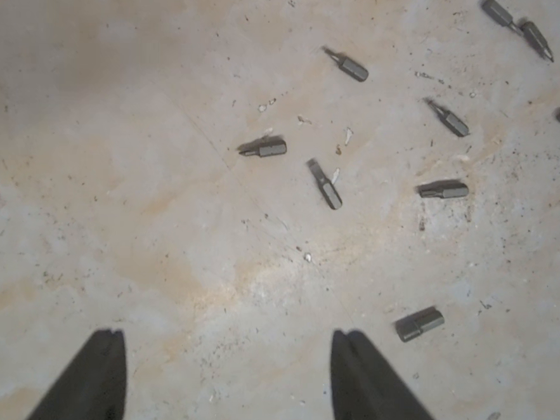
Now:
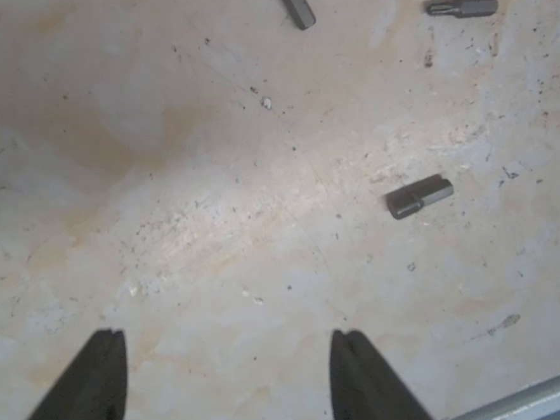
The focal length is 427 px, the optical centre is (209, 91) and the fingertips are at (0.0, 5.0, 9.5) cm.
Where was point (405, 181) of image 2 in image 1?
[408, 312]
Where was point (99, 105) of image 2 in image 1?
[190, 261]
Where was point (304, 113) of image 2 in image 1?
[334, 264]
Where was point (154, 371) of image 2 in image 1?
out of view
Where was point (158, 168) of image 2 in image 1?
[231, 305]
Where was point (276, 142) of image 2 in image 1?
[315, 285]
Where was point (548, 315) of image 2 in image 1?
[522, 412]
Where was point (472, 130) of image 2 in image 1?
[456, 274]
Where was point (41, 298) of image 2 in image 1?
[142, 402]
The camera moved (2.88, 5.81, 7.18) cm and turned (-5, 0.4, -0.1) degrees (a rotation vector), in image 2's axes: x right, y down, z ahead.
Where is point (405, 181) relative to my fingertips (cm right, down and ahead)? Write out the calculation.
Same point in image 1: (408, 312)
Lens distortion: small, but non-square pixels can throw off triangulation
Depth by eye ≈ 16.8 cm
Right of the camera ≈ 7.7 cm
Down from the camera ≈ 3.3 cm
Offset = (right, down, depth) - fingertips = (7.7, 3.3, 16.8) - (0.0, 5.0, 9.5) = (7.7, -1.7, 7.3) cm
Between the fingers? no
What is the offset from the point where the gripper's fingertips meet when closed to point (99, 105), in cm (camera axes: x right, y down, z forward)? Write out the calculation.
Same point in image 1: (190, 261)
Lens distortion: small, but non-square pixels can throw off triangulation
Depth by eye ≈ 15.6 cm
Right of the camera = (x - centre x) × depth / focal length = (99 - 209) × 15.6 / 427 = -4.0 cm
Down from the camera = (y - centre y) × depth / focal length = (105 - 91) × 15.6 / 427 = 0.5 cm
Offset = (right, down, depth) - fingertips = (-4.0, 0.5, 15.6) - (0.0, 5.0, 9.5) = (-4.0, -4.5, 6.1) cm
Between the fingers? no
